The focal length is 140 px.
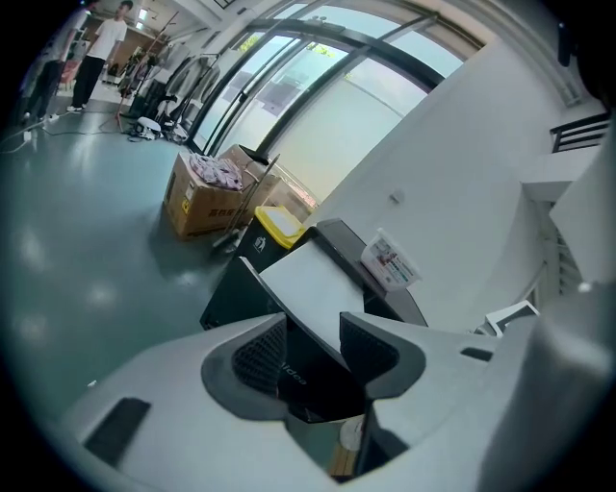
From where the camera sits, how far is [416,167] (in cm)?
83.3

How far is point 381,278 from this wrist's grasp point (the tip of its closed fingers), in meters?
0.276

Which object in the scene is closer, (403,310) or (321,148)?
(403,310)

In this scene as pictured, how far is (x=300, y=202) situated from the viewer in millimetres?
1521

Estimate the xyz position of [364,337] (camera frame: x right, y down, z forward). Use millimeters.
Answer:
(30, 52, 68)

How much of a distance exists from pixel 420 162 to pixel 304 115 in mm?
1235

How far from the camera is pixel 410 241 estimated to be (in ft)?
3.145

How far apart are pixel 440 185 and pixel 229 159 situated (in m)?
1.673

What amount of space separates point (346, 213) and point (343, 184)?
22.3cm

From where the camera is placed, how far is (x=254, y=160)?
3.459 feet

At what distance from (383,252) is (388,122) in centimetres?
147.1

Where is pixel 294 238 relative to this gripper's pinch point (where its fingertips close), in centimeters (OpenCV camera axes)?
(-10.3, -8.3, 77.1)

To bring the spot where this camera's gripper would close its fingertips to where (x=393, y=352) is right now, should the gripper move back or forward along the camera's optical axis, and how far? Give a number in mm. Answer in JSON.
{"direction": "back", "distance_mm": 59}

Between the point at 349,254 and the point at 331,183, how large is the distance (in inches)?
45.46

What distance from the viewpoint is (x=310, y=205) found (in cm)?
146.1

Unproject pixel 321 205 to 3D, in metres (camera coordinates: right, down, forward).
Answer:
(0.095, -0.296, 1.089)

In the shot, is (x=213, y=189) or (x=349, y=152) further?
(x=349, y=152)

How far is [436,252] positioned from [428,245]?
9.2cm

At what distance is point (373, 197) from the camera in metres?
0.974

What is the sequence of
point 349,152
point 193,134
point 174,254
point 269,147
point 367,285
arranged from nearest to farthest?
point 367,285 → point 174,254 → point 349,152 → point 269,147 → point 193,134

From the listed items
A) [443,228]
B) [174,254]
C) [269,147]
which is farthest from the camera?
[269,147]

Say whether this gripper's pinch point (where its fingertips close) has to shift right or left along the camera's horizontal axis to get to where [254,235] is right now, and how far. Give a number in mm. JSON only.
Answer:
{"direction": "left", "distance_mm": 379}

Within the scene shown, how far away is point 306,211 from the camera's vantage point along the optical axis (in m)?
1.520

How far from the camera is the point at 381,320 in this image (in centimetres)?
7.3

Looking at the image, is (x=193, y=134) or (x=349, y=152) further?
(x=193, y=134)

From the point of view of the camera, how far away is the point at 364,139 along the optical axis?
113.9 cm

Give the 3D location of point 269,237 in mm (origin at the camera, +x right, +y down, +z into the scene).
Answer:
(-246, -36, 881)
